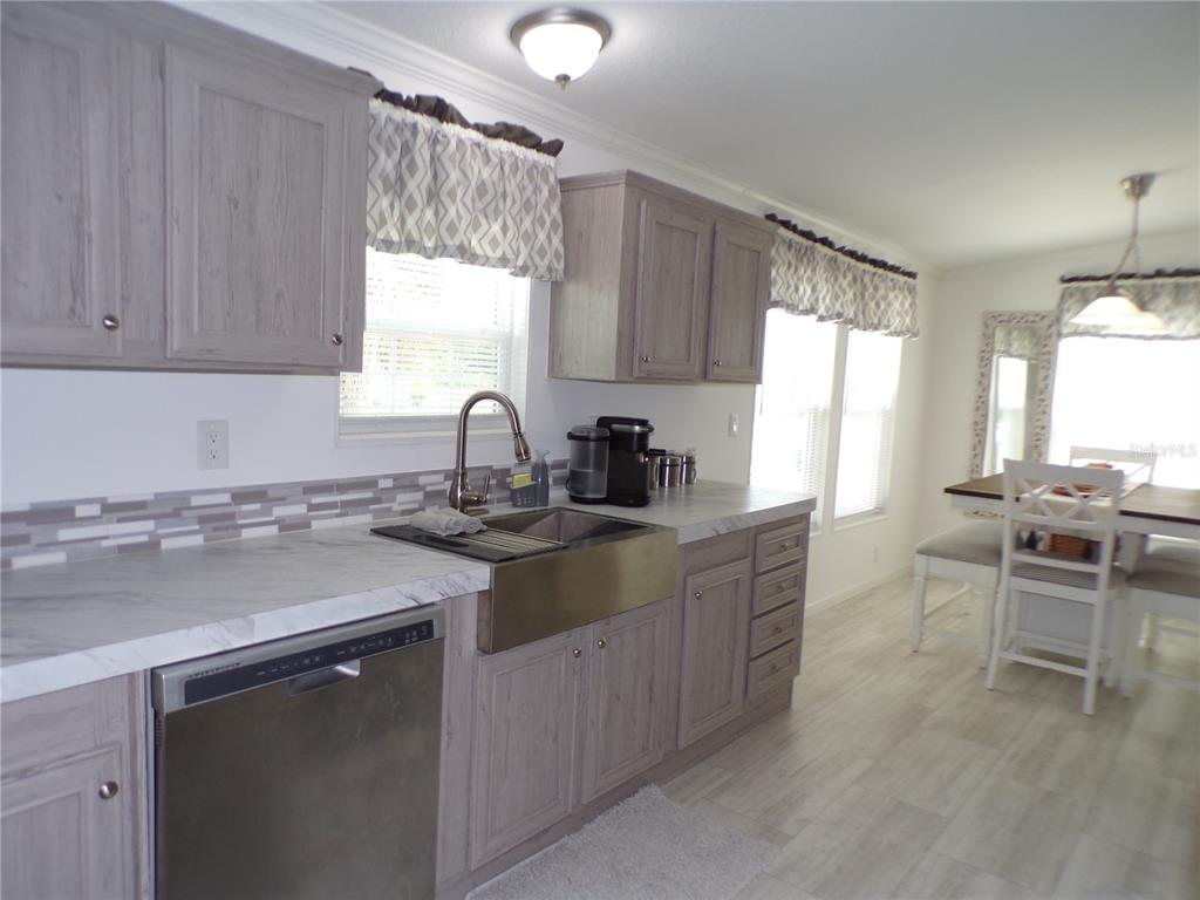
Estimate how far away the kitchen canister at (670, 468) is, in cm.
352.7
